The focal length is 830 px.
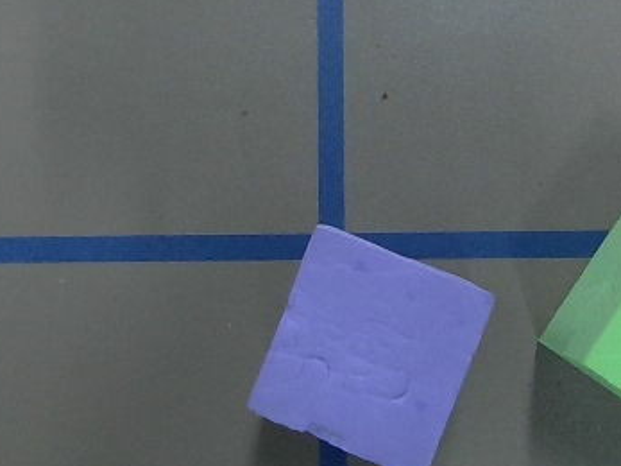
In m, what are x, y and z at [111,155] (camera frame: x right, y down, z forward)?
(-0.078, -0.031, 0.322)

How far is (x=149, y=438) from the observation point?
321 millimetres

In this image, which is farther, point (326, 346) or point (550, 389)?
point (550, 389)

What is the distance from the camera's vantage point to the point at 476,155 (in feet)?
1.024

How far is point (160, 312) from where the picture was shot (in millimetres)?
321

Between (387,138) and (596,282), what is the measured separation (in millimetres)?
92

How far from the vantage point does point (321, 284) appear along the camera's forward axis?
10.18 inches

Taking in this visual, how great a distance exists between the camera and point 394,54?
1.032 feet

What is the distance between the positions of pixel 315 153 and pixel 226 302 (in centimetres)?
6.6

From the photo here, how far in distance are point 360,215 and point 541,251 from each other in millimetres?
69

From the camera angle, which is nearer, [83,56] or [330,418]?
[330,418]

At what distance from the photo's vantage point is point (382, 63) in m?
0.315

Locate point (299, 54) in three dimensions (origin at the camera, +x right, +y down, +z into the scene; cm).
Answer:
(-0.4, -6.9, 31.7)

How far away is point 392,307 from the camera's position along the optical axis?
257 millimetres

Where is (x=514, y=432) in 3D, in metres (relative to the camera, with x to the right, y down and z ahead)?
(0.075, 0.073, 0.311)

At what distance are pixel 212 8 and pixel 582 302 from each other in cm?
17.7

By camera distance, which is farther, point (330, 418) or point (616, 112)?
point (616, 112)

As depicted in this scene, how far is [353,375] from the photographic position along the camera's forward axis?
10.15 inches

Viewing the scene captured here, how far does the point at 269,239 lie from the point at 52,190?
8.7cm

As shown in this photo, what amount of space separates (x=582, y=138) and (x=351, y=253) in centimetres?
11.2

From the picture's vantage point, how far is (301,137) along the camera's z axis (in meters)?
0.317
